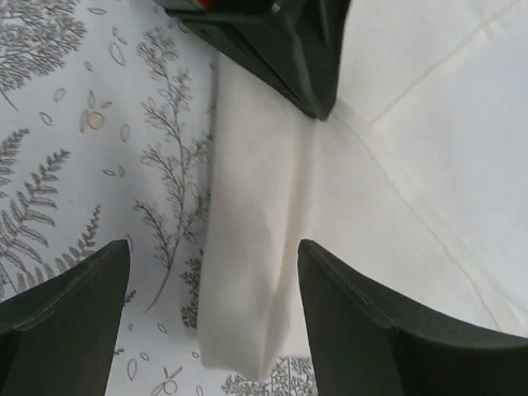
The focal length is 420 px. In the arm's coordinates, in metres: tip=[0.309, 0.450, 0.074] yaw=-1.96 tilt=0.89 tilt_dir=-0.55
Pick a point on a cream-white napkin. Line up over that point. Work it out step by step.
Cream-white napkin: at (426, 180)
Where the gripper would land: (192, 236)
Error right in the picture ≈ 0.127 m
Error up in the picture ≈ 0.027 m
Picture right, in the arm's axes = (cos(yaw), sin(yaw)) = (cos(-1.96), sin(-1.96)) = (-0.379, -0.925)
Picture up, in the arm's axes = (-sin(yaw), cos(yaw)) = (0.925, -0.379)
Move = error right * picture right + error up * picture up = 0.127 * (-0.379, -0.925) + 0.027 * (0.925, -0.379) = (-0.023, -0.128) m
Goal = tip + move = (0.309, 0.450) + (-0.023, -0.128) = (0.286, 0.322) m
Distance to move = sqrt((-0.023)^2 + (-0.128)^2) = 0.130 m
Lined up already (within 0.02 m)? 0.130 >= 0.02, so no
